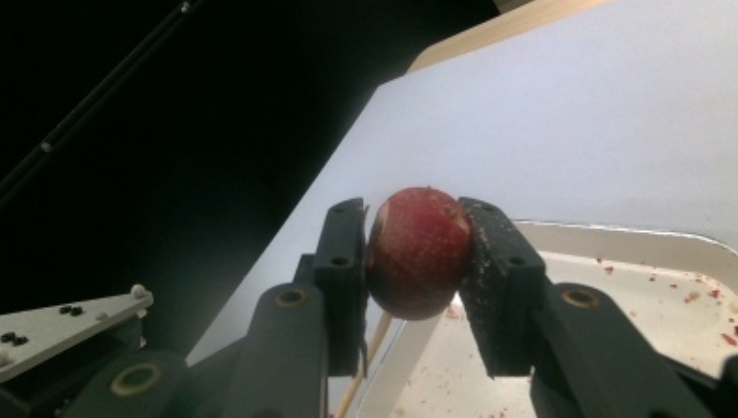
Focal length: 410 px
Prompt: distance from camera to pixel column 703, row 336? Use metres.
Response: Approximately 0.144 m.

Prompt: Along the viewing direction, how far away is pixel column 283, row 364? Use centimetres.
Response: Looks like 5.6 cm.

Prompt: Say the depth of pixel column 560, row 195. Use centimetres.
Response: Estimated at 23.5 cm.

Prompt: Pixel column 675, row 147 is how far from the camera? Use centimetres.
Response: Maybe 20.1 cm.

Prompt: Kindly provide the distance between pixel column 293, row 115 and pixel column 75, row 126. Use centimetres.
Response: About 53.2 cm apart.

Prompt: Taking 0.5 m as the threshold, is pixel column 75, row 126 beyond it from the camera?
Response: yes

